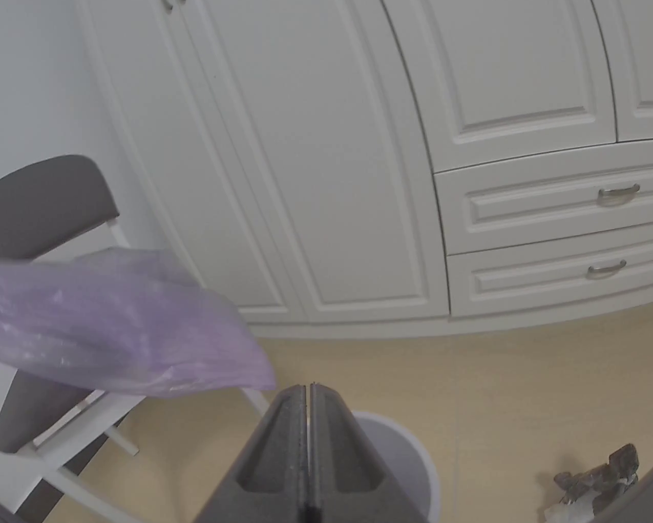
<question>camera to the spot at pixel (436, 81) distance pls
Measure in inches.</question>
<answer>15.5</answer>
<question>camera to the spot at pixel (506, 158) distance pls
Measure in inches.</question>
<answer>16.8</answer>
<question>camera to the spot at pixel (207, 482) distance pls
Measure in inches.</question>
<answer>18.8</answer>
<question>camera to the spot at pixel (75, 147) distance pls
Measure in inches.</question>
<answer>22.7</answer>
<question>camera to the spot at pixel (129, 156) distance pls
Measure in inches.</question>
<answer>25.5</answer>
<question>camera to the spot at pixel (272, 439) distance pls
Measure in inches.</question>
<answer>2.5</answer>
